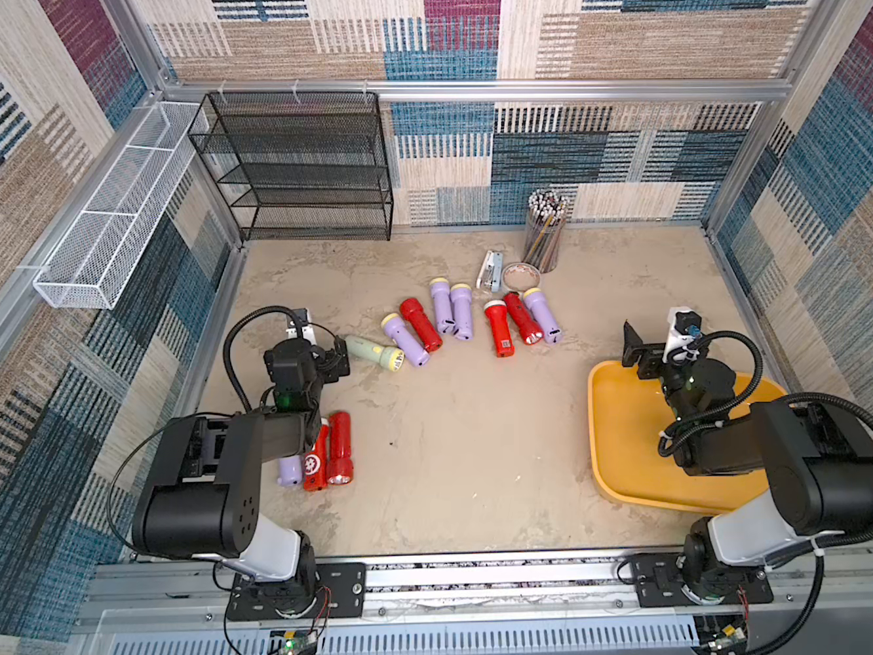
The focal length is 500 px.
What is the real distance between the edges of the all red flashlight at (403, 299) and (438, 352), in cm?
14.0
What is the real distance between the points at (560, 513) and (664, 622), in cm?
19.8
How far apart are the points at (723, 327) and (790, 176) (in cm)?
32.5
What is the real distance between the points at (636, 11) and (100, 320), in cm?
103.3
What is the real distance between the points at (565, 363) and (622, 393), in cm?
12.0
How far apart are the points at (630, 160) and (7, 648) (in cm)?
130.4
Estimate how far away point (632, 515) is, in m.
0.82
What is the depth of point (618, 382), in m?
0.94
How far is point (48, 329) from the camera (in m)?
0.70
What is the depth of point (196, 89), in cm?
93.6
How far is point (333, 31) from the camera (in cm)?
88.0
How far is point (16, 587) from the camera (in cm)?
64.1
